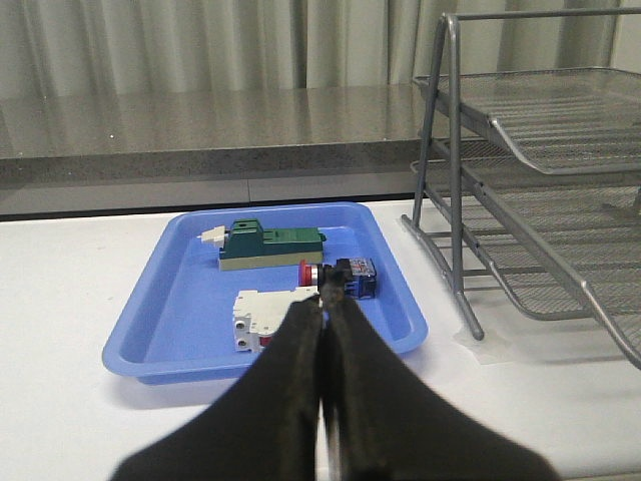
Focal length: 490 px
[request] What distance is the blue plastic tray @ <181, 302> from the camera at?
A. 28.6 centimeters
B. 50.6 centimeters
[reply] B
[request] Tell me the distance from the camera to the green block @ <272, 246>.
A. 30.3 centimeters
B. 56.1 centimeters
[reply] B
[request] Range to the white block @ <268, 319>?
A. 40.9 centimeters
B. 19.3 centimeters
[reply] A
